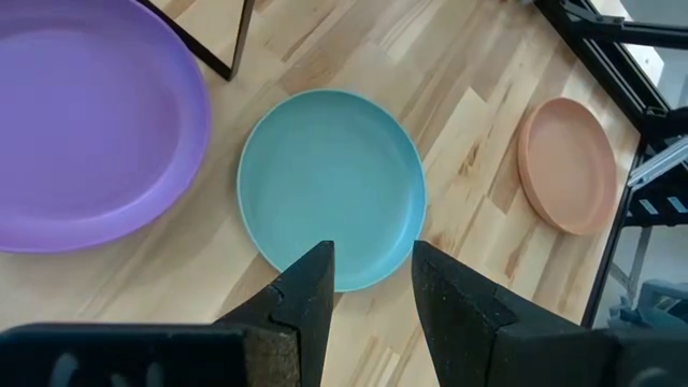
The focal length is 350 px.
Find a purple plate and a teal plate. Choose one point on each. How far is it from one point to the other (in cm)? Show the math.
Purple plate: pixel (105, 106), depth ≈ 26.4 cm
Teal plate: pixel (330, 182), depth ≈ 33.6 cm
Offset across the image ≈ 17.8 cm
Depth offset = 33.6 - 26.4 = 7.2 cm
Distance = sqrt(offset across the image^2 + depth offset^2) = sqrt(17.8^2 + 7.2^2) = 19.2 cm
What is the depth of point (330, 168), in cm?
33.7
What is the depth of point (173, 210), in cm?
27.8
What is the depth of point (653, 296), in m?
1.250
